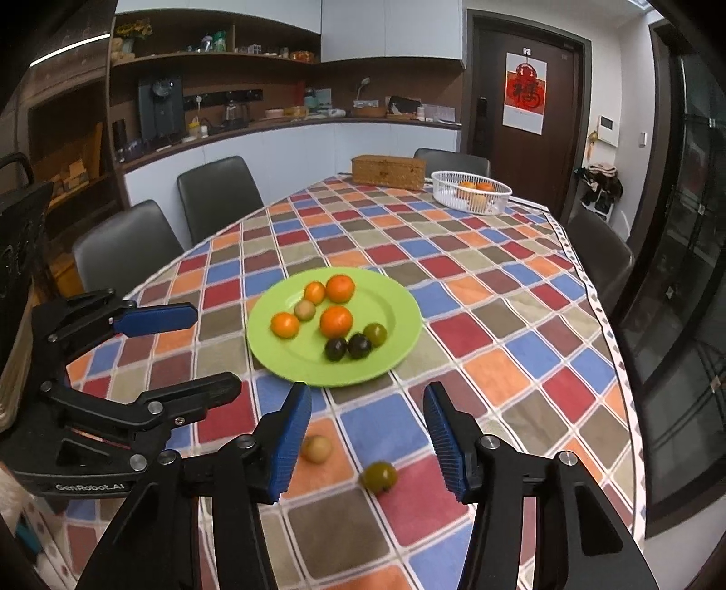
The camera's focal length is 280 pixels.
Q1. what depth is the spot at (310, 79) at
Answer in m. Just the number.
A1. 1.747

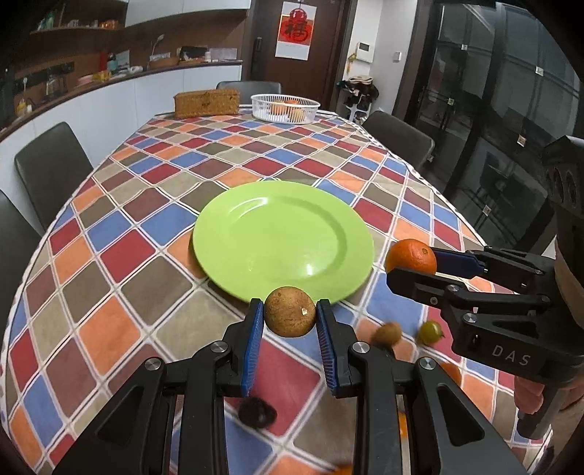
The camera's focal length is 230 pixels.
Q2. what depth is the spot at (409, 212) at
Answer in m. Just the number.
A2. 0.386

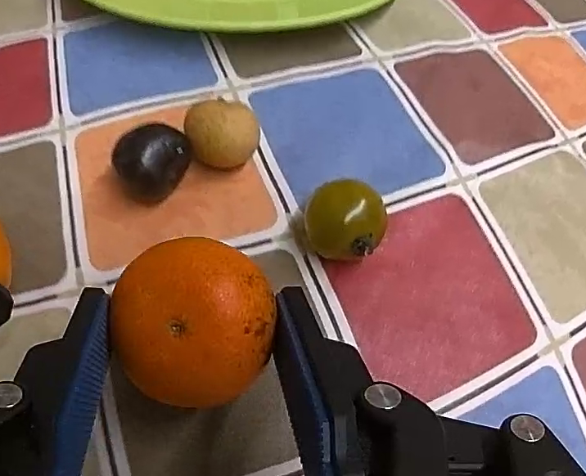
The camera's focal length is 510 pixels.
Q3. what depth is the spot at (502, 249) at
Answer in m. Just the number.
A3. 0.186

